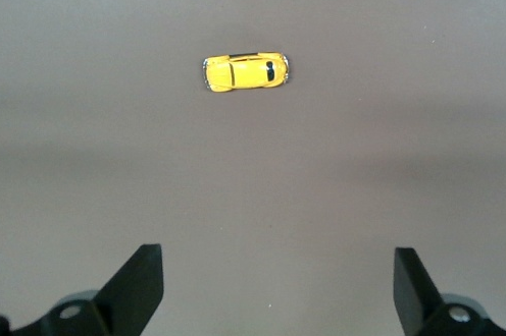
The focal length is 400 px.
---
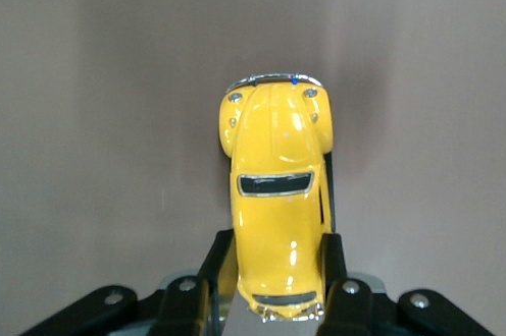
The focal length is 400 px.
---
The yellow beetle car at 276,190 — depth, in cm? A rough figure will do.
Close to 14 centimetres.
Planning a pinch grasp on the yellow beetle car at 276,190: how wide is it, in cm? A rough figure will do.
That'd be about 4 centimetres.
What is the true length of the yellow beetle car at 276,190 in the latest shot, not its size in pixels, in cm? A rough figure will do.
Looks like 10 centimetres.
